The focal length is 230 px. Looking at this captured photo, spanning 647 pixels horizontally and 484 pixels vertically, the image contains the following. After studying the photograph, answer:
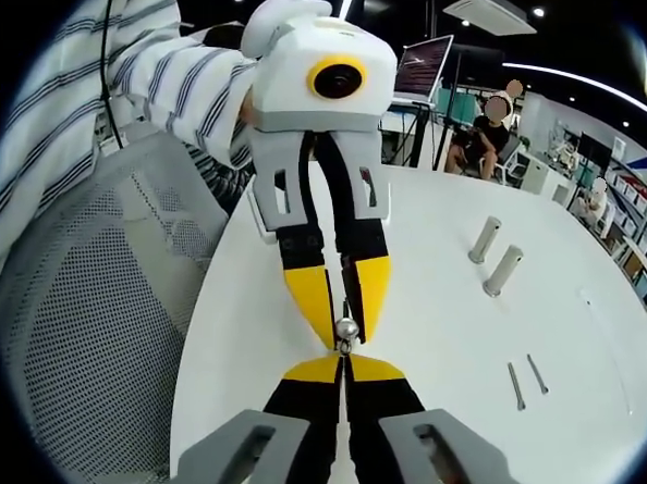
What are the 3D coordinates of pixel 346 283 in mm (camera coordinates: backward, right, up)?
(-129, 13, -24)

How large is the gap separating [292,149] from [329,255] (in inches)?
6.18

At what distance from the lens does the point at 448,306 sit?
207 mm

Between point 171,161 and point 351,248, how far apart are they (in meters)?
0.27

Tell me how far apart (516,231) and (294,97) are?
0.48m

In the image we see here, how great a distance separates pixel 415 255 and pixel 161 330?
0.997 feet

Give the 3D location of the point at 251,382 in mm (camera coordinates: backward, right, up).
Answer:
(-143, -56, -104)

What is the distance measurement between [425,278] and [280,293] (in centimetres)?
15.7

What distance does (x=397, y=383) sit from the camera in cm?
7.5

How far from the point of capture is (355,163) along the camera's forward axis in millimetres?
131

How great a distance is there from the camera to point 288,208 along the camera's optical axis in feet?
0.39

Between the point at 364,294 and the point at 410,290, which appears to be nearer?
the point at 364,294

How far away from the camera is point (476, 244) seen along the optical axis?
25.9 cm

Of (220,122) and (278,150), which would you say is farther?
(220,122)

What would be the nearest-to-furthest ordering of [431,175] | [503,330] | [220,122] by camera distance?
1. [220,122]
2. [503,330]
3. [431,175]

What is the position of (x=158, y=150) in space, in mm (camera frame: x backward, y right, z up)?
(-217, -207, 117)

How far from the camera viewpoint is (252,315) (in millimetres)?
193

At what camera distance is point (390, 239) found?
0.959ft

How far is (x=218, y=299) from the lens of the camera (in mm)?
205

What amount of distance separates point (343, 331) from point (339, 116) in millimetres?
118

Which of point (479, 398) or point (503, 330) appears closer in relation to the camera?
point (479, 398)

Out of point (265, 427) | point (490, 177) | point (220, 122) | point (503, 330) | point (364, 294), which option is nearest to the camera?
point (265, 427)

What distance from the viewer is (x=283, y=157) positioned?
123 mm
